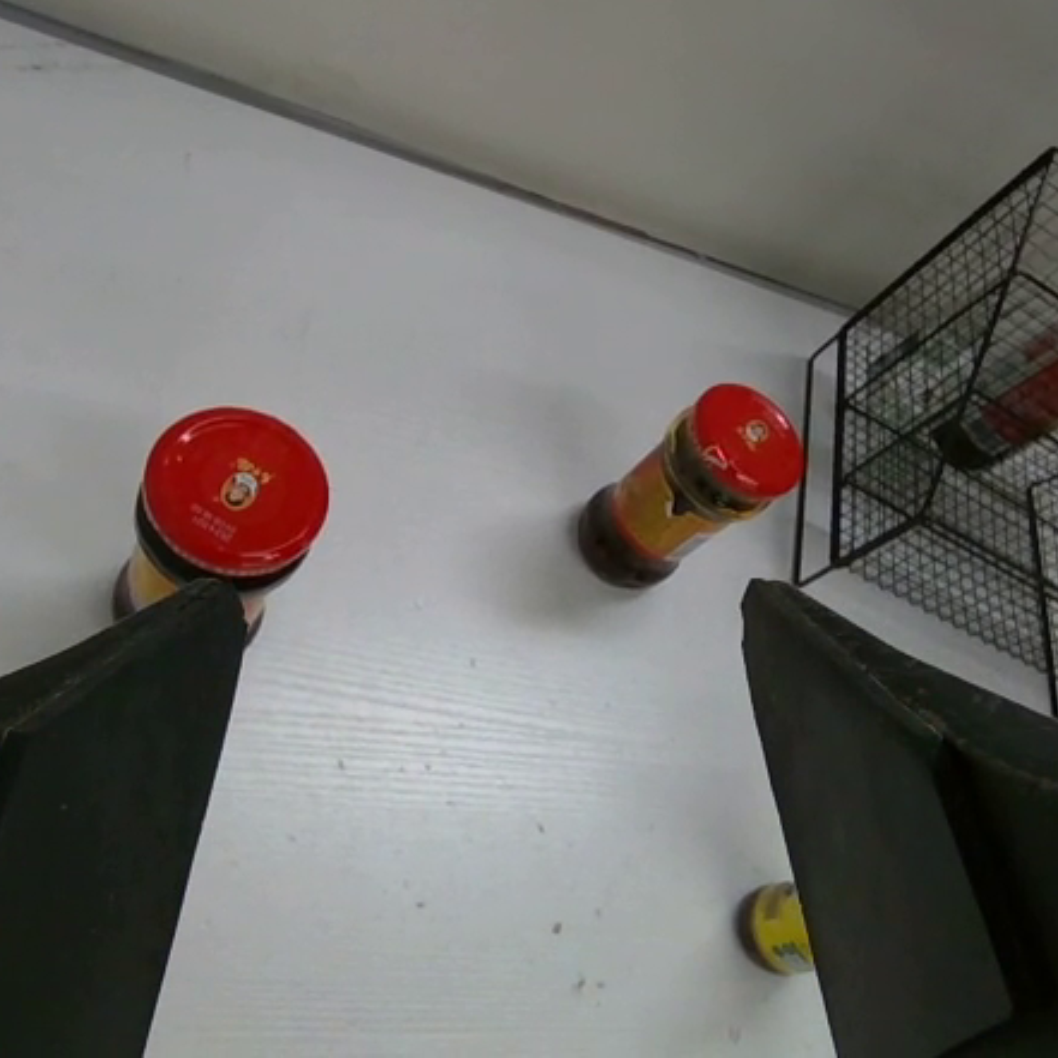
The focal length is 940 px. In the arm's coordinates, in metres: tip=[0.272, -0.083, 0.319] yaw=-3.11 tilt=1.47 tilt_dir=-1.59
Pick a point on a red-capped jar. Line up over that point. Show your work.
Red-capped jar: at (236, 483)
Going straight down, the gripper lands at: (187, 904)
Offset right in the image ≈ -0.025 m (measured parallel to the ground, though from here the point appears right of the landing spot)
Offset up in the image ≈ 0.118 m
Image right, in the arm's axes = (cos(yaw), sin(yaw)) = (cos(-3.11), sin(-3.11)) = (-1.000, -0.032)
Image up, in the arm's axes = (-sin(yaw), cos(yaw)) = (0.032, -1.000)
Move = offset right * image right + offset up * image up = -0.025 * (-1.000, -0.032) + 0.118 * (0.032, -1.000) = (0.029, -0.117) m
Goal = tip + move = (0.272, -0.083) + (0.029, -0.117) = (0.301, -0.200) m
Length of the move = sqrt(0.029^2 + (-0.117)^2) = 0.121 m
Lined up before moving (within 0.02 m)? 0.121 >= 0.02, so no
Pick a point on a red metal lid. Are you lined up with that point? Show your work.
Red metal lid: at (747, 440)
Going straight down, the gripper lands at: (187, 904)
Offset right in the image ≈ 0.211 m
Offset up in the image ≈ 0.208 m
Image right, in the arm's axes = (cos(yaw), sin(yaw)) = (cos(-3.11), sin(-3.11)) = (-1.000, -0.032)
Image up, in the arm's axes = (-sin(yaw), cos(yaw)) = (0.032, -1.000)
Move = offset right * image right + offset up * image up = 0.211 * (-1.000, -0.032) + 0.208 * (0.032, -1.000) = (-0.204, -0.215) m
Goal = tip + move = (0.272, -0.083) + (-0.204, -0.215) = (0.068, -0.298) m
Length of the move = sqrt((-0.204)^2 + (-0.215)^2) = 0.296 m
Lined up (within 0.02 m)? 0.296 >= 0.02, so no
